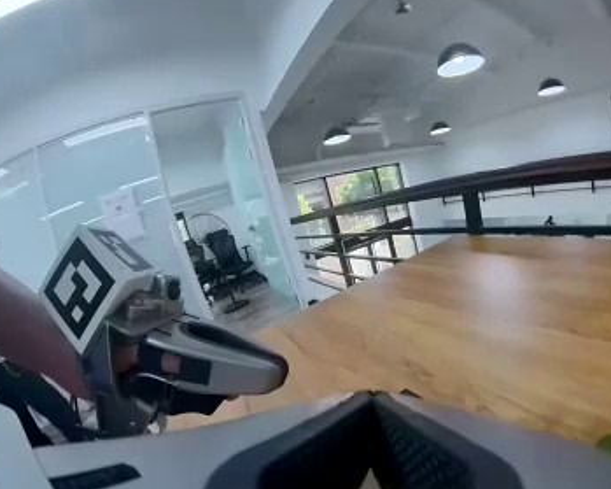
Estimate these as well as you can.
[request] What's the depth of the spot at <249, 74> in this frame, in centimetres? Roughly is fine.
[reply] 254cm or so.
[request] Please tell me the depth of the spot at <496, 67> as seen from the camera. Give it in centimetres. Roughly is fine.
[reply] About 359cm.
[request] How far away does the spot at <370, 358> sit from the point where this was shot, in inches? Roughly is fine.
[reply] 15in.
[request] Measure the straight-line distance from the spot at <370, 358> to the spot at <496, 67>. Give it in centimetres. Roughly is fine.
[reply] ~579cm
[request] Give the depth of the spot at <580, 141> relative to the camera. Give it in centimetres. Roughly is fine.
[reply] Looks like 311cm.
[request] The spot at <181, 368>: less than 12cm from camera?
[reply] No
